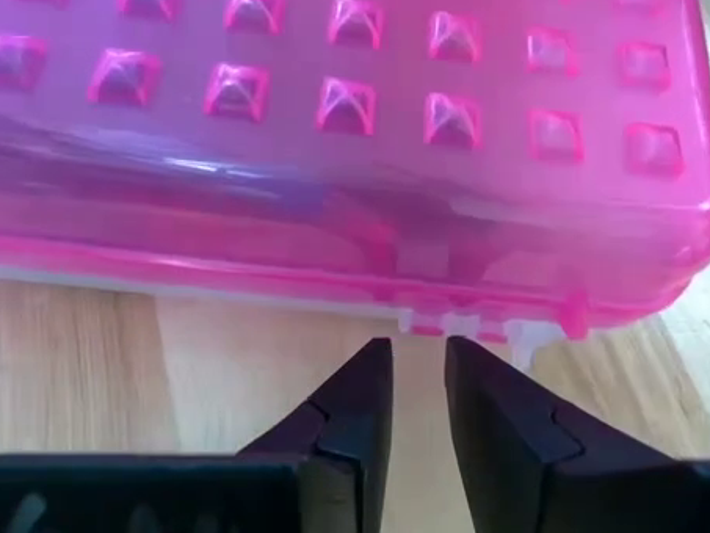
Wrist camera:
Which is nearer to us in this shot, the surface at column 525, row 140 or the surface at column 165, row 309?
a) the surface at column 165, row 309
b) the surface at column 525, row 140
=> b) the surface at column 525, row 140
Which one is deeper in the image, the surface at column 541, row 201 or the surface at column 166, row 414?
a) the surface at column 541, row 201
b) the surface at column 166, row 414
=> b) the surface at column 166, row 414
In this picture, how far from the camera is the surface at column 248, row 355?
a) 130 millimetres
b) 258 millimetres
=> a) 130 millimetres
If you stretched a string from the surface at column 541, row 201 straight to the surface at column 165, row 309, how long would it be?
a) 52 millimetres
b) 95 millimetres
=> b) 95 millimetres
